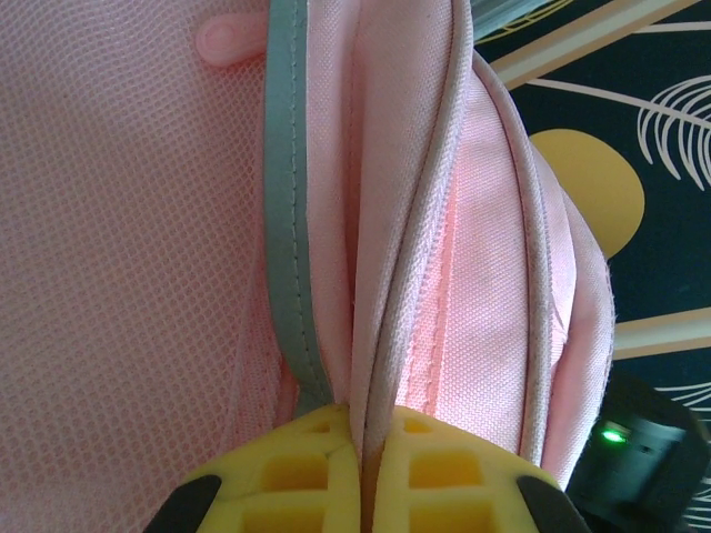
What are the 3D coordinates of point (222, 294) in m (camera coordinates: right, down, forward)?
(-0.035, 0.007, 0.118)

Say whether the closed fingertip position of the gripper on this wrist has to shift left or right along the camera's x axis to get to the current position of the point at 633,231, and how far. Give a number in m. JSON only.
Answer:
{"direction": "right", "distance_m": 0.319}

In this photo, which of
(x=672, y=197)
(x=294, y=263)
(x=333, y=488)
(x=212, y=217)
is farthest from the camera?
(x=672, y=197)

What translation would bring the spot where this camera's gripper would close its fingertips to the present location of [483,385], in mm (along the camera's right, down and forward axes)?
(32, -5, 17)

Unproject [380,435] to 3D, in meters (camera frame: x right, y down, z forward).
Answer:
(0.005, 0.029, 0.075)

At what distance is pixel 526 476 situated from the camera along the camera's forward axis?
64 millimetres

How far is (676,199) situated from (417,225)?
1.719 feet

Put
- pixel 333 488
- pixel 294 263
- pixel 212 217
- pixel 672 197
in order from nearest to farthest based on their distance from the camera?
pixel 333 488
pixel 294 263
pixel 212 217
pixel 672 197

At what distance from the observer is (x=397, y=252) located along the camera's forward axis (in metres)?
0.083

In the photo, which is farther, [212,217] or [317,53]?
[212,217]

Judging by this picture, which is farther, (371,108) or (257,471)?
(371,108)

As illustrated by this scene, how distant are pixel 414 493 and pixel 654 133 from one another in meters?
0.558

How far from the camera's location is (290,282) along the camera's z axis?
9.6 centimetres

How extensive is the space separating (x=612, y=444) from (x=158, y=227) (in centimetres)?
21.9

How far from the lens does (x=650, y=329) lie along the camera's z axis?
1.636 feet

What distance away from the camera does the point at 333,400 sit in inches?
3.75

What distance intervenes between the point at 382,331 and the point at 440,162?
0.114 feet

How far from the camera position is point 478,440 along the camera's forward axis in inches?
2.97

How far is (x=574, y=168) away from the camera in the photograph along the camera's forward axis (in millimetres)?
520

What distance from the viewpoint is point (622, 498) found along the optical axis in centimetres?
21.1

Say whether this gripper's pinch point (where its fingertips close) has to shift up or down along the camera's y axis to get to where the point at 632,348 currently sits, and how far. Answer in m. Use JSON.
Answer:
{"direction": "down", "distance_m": 0.058}

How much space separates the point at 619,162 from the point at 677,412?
36.6 centimetres

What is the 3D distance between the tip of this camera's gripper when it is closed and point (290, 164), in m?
0.060

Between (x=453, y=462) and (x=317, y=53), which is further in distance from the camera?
(x=317, y=53)

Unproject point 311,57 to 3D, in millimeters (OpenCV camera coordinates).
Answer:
(-10, -49, 102)

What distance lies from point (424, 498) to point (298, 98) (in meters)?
0.084

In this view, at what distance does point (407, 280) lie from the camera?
3.18 inches
